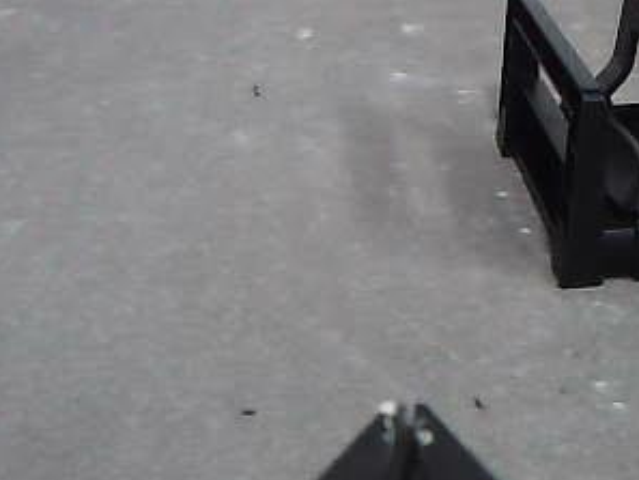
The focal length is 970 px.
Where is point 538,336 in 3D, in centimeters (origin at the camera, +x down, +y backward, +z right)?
(3.4, -33.7, 7.7)

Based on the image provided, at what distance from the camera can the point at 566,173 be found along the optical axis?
0.345 meters

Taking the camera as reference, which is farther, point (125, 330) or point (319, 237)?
point (319, 237)

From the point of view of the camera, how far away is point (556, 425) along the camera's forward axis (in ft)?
0.985

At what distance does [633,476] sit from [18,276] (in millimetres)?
232

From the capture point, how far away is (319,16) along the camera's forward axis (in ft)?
2.006

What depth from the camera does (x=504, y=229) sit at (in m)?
0.397

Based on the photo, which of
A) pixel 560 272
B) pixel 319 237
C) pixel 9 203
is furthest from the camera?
pixel 9 203

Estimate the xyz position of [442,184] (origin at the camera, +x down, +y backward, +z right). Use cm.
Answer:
(-2.5, -43.0, 5.4)

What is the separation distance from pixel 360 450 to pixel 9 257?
30.2 cm

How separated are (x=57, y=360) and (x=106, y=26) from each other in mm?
318

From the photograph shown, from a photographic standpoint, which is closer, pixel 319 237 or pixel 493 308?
pixel 493 308

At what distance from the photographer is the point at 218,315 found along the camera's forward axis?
353mm

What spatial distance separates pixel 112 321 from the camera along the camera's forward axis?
351mm

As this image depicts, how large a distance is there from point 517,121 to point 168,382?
0.207 meters

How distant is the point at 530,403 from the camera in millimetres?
308

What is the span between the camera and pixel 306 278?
1.216 ft

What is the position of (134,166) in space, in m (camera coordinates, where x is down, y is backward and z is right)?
(-0.033, -0.449, -0.083)

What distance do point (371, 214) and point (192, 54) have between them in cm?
20.2

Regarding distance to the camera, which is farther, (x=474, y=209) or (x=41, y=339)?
(x=474, y=209)

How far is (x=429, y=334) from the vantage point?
34.0cm

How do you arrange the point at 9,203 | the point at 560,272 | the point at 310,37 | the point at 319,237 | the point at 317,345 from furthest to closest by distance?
the point at 310,37
the point at 9,203
the point at 319,237
the point at 560,272
the point at 317,345

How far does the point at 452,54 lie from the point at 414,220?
0.610ft
